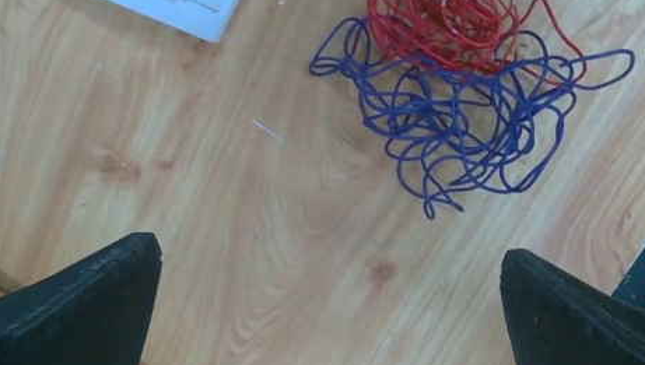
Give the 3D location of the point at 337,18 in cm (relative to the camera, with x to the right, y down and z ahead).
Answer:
(0.8, -8.9, 32.7)

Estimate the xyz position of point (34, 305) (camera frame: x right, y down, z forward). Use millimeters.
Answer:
(-46, 20, 98)

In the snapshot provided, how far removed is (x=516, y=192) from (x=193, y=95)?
0.622 feet

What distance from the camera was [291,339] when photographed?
1.203 feet

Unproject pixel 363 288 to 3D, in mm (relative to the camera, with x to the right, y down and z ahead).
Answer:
(24, 62, 354)

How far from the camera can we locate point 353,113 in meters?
0.336

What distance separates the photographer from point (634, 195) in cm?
31.9

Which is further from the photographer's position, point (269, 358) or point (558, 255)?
point (269, 358)

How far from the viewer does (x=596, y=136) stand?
1.040 feet

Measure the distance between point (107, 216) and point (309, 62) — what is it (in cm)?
15.7

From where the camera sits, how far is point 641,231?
0.322 meters

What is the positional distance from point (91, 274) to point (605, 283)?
297 mm

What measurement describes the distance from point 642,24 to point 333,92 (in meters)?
0.163

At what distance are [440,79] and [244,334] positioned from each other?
7.55 inches

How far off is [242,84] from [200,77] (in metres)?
0.025

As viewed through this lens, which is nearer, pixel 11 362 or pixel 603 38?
pixel 11 362

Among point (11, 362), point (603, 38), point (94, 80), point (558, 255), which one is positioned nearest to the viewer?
point (11, 362)

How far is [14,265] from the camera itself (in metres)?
0.388

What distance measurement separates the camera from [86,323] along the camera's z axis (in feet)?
0.354

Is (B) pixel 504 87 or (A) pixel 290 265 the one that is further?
(A) pixel 290 265

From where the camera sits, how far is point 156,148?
0.358 m

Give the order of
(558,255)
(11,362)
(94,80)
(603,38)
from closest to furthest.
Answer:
(11,362) → (603,38) → (558,255) → (94,80)

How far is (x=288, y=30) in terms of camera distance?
33.3 centimetres
